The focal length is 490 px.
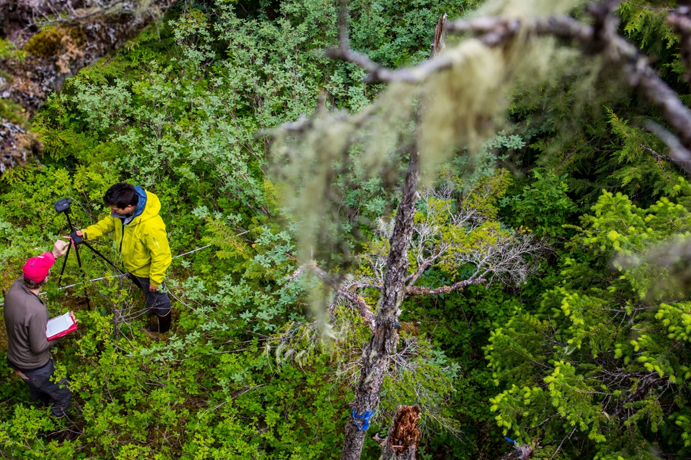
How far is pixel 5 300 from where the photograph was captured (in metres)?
4.54

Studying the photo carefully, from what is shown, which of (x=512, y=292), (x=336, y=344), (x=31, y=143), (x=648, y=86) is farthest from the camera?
(x=512, y=292)

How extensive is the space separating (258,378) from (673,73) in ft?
22.5

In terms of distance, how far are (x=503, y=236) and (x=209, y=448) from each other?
4.03 meters

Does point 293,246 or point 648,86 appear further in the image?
point 293,246

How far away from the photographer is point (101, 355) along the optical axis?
18.5 ft

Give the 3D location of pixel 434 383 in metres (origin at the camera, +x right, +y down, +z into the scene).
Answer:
(0.99, 1.73, 5.56)

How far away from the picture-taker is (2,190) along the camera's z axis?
288 inches

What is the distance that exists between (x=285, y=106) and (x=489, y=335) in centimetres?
510

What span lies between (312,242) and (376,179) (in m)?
2.79

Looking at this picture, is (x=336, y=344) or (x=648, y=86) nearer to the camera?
(x=648, y=86)

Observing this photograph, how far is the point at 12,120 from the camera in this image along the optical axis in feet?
8.31

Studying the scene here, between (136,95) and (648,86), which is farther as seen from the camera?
(136,95)

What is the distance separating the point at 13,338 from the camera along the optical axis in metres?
4.69

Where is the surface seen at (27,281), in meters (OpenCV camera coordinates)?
(-3.10, 0.50, 4.62)

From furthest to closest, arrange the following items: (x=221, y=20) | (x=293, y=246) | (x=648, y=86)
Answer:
(x=221, y=20) → (x=293, y=246) → (x=648, y=86)

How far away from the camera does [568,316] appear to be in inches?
204

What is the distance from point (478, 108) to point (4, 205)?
7.67m

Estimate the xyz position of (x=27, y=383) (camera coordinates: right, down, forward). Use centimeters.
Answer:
(-350, 169, 524)

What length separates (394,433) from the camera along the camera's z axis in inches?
174

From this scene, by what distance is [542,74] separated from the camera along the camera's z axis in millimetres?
1813

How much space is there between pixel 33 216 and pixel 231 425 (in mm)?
4435

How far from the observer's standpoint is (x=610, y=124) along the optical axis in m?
7.31
